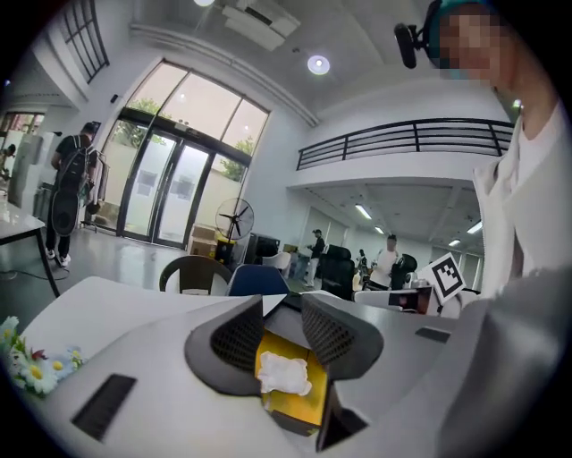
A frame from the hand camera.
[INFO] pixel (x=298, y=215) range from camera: 14.1 feet
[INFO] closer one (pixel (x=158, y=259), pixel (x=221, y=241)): pixel (x=158, y=259)
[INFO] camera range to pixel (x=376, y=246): 15.4 feet
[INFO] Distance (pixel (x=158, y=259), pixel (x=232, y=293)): 7.8 feet
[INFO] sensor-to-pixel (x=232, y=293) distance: 2.0 feet
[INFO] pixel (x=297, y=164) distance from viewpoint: 13.0 feet
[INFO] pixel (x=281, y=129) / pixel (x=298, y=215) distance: 8.9 feet
